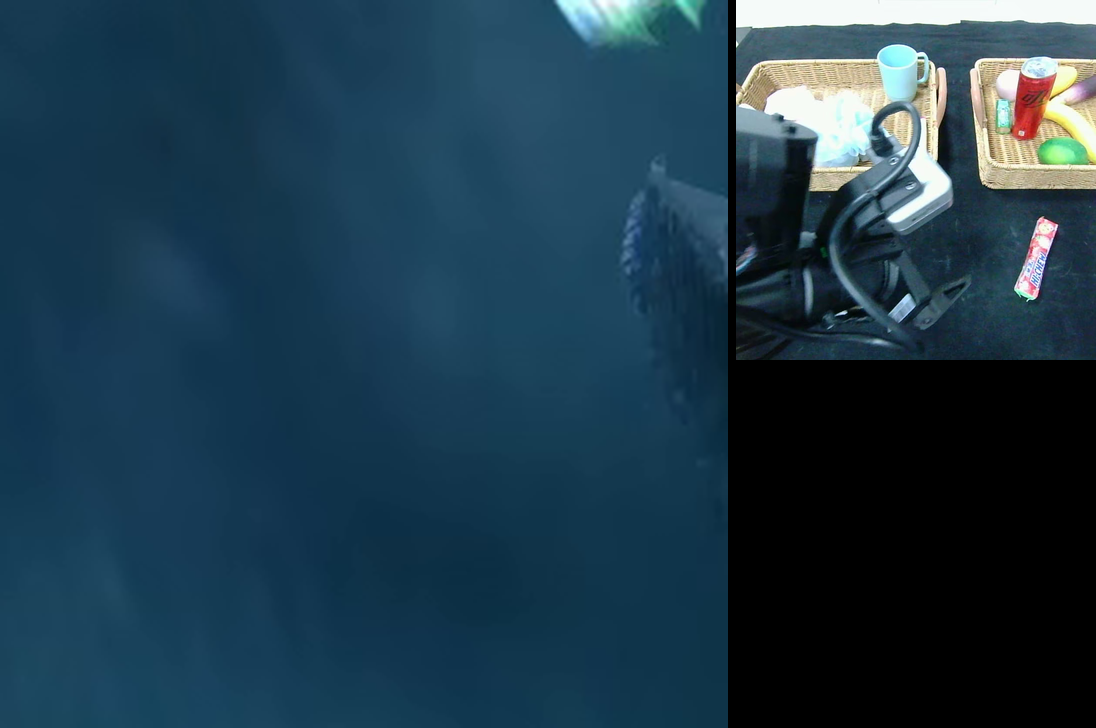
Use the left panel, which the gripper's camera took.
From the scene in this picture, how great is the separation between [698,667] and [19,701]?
0.138 m

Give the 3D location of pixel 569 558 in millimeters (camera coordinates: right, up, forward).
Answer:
(40, -39, 248)

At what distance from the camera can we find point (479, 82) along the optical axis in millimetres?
252

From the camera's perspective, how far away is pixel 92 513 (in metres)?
0.227

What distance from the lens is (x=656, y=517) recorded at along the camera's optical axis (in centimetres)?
25.3

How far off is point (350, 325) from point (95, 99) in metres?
0.073

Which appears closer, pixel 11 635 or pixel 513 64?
pixel 11 635

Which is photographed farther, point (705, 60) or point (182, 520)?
point (705, 60)

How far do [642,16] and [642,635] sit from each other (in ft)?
0.434

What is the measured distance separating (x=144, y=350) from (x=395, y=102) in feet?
0.251

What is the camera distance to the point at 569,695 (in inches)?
9.69

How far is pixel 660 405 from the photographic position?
0.255 meters

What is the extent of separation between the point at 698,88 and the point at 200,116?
4.31 inches

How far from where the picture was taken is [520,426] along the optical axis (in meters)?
0.248

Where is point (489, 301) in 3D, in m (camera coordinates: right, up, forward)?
(0.025, 0.014, 0.249)

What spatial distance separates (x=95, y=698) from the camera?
22.6 centimetres

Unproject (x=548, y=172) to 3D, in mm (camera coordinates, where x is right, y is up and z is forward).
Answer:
(38, 42, 254)

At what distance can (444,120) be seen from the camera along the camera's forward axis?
249 mm

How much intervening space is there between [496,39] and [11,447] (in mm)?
137

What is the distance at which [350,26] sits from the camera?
0.246 m

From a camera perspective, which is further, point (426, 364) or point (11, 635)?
point (426, 364)
